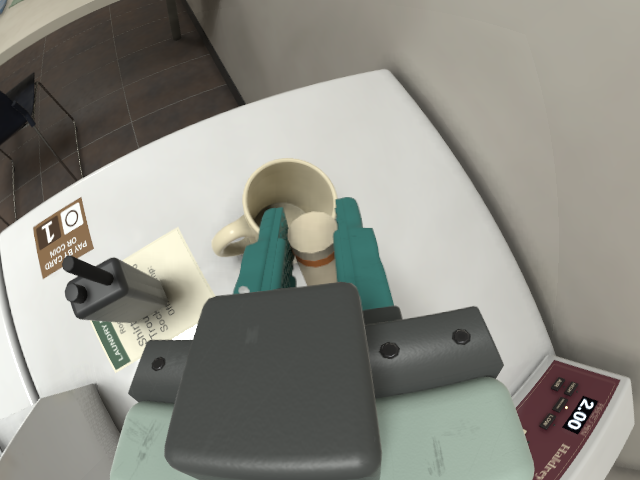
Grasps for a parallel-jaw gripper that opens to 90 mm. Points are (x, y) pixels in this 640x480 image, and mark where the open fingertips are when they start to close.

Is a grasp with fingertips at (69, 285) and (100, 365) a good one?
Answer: No

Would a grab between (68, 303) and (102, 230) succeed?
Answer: Yes

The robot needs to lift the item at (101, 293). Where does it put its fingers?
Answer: [[58, 326], [98, 236]]

